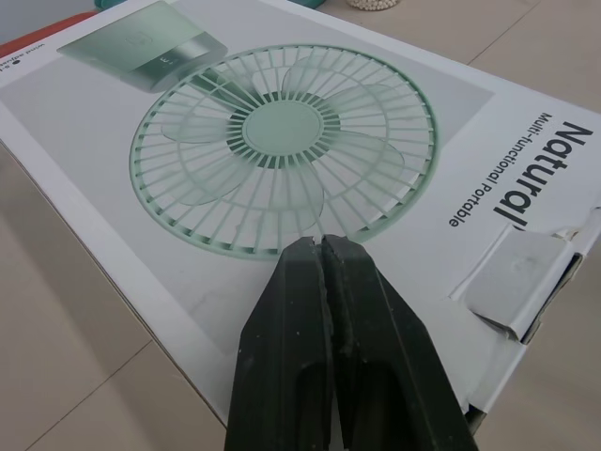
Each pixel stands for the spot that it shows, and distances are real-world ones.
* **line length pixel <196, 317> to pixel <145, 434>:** 4.7 inches
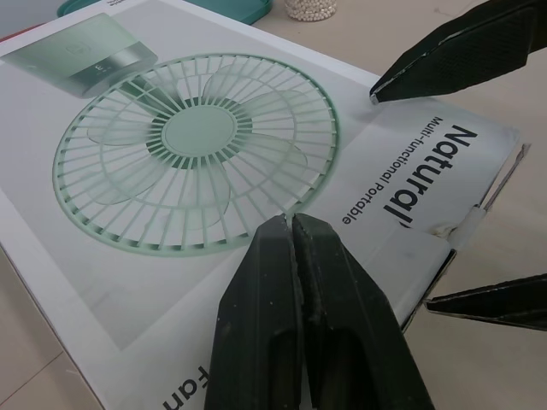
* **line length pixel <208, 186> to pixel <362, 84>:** 3.2 inches
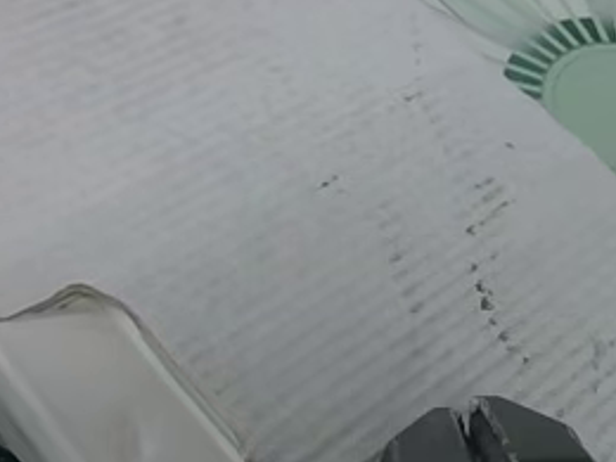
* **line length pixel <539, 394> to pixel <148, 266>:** 1.9 inches
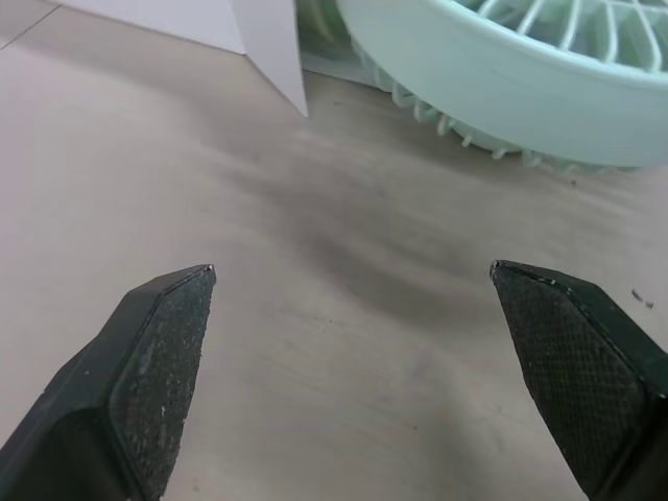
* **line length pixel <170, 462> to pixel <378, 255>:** 4.0 inches
